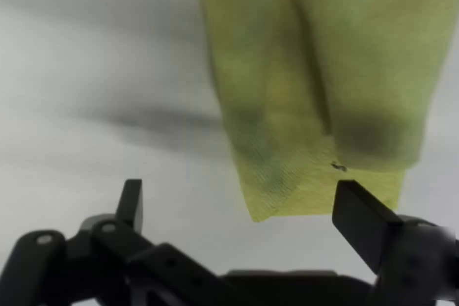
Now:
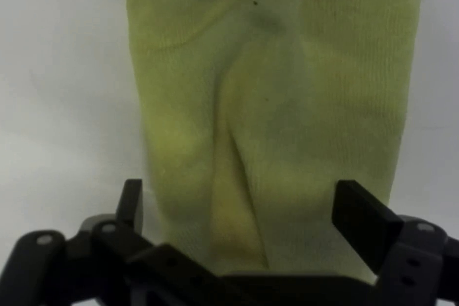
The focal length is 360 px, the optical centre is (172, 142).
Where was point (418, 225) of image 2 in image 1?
on the gripper
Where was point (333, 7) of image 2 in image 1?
out of view
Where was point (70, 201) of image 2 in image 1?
[127, 84]
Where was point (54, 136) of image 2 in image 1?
[103, 18]
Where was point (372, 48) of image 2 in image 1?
out of view
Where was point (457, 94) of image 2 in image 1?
out of view
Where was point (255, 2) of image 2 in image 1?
out of view
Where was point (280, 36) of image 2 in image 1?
out of view
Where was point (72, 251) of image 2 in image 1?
on the gripper
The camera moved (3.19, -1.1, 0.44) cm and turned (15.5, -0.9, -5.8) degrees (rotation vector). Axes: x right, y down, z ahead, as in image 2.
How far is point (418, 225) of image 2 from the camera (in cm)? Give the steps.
Match in image 1: it moves with the camera, so can't triangulate
Estimated depth ≈ 11.7 cm
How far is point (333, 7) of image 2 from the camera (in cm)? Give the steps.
Match in image 1: out of view, so can't triangulate
Estimated depth ≈ 16.9 cm
